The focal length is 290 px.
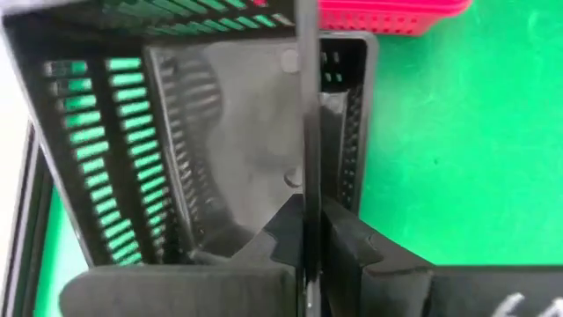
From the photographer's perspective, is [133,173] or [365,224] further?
[133,173]

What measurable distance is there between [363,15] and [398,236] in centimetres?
13.5

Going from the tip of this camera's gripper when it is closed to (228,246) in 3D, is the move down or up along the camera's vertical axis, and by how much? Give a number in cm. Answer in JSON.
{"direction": "down", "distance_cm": 3.5}

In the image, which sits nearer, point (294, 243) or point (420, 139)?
point (294, 243)

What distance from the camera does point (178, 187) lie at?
0.570 feet

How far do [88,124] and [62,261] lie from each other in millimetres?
209

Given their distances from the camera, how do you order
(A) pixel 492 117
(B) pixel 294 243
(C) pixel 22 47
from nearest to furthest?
(B) pixel 294 243 < (C) pixel 22 47 < (A) pixel 492 117

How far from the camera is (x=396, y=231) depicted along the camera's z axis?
18.5cm

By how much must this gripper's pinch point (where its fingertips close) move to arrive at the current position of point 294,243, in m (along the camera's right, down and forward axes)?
(-0.008, 0.000, -0.042)

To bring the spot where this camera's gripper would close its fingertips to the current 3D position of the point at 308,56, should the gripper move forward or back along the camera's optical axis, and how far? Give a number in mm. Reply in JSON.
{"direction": "back", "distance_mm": 37}

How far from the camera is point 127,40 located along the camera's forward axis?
0.455 feet

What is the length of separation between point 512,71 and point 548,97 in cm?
2.4

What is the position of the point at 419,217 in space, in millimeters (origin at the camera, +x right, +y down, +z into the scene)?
(87, 36, 182)

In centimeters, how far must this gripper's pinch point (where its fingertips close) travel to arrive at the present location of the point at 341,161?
7.5

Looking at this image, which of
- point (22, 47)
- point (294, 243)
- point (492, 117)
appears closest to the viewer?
point (294, 243)

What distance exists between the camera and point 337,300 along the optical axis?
0.260 feet

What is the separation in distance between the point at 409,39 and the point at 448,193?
0.337 ft

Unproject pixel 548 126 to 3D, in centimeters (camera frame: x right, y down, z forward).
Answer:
(15.4, -2.0, 16.4)

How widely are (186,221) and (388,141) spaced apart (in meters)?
0.141

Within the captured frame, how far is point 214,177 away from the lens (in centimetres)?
17.0

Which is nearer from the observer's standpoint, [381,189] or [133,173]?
[133,173]

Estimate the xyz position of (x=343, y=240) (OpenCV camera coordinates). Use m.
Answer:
(0.015, 0.020, 0.070)

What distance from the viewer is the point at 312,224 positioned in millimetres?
82

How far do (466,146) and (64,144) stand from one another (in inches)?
8.45

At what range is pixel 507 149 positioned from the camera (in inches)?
6.67

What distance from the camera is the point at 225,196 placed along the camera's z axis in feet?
0.564

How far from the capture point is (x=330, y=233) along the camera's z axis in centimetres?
8.1
